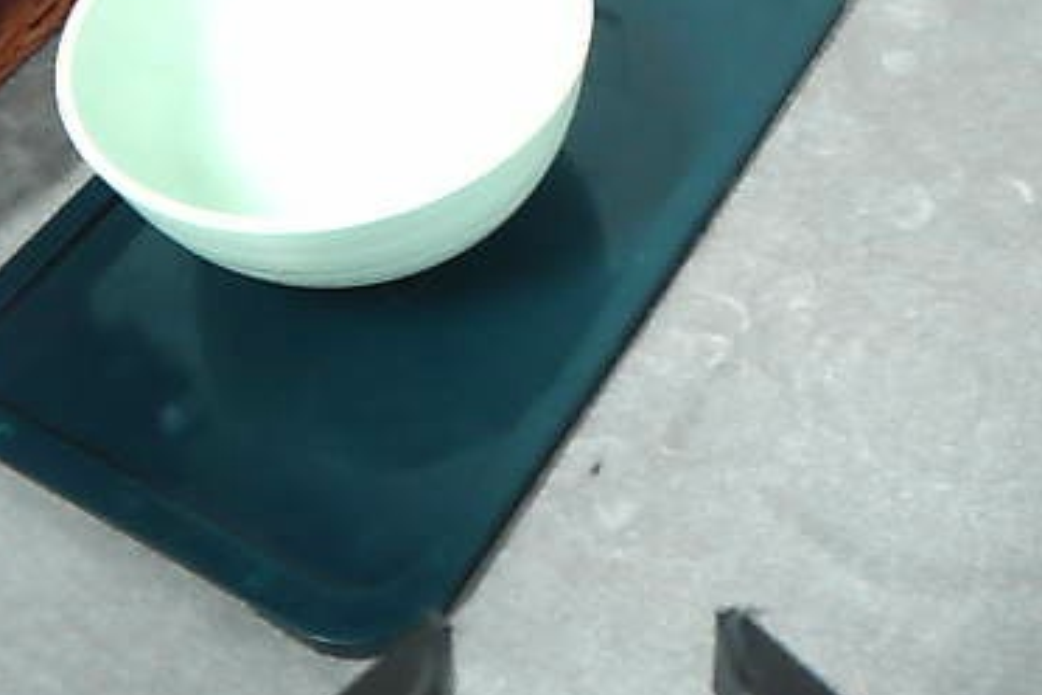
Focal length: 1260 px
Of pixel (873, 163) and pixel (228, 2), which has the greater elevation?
pixel (228, 2)
